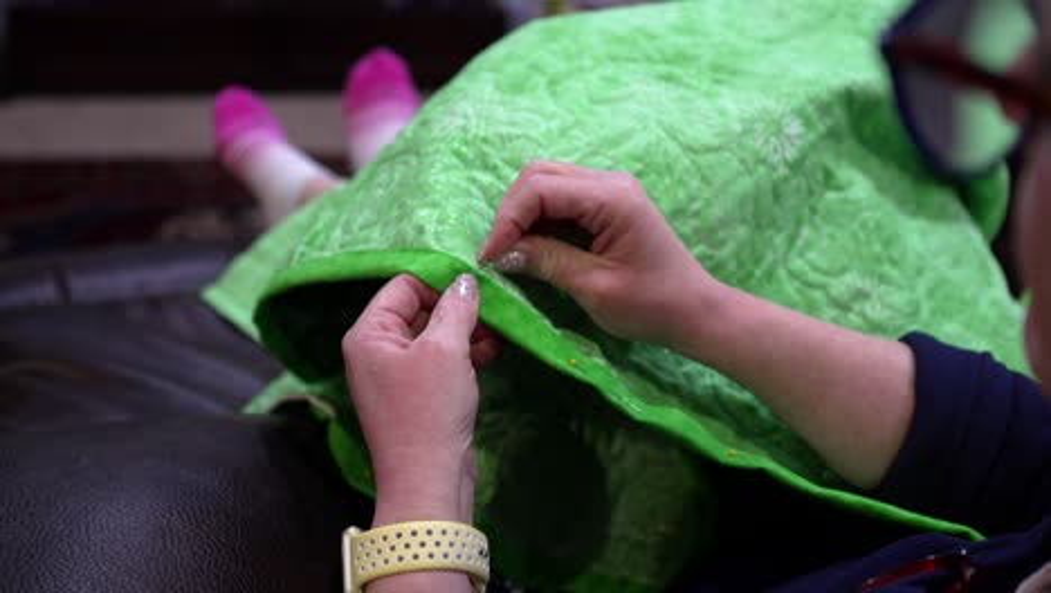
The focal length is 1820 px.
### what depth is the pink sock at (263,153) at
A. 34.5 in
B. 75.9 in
B

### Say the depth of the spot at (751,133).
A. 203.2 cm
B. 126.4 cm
B

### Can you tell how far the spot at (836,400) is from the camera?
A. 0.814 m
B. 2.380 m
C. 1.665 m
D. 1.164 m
D

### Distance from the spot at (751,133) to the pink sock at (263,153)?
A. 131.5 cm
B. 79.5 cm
B

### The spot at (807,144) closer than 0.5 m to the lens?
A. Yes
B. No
B

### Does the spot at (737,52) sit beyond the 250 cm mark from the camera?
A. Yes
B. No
B

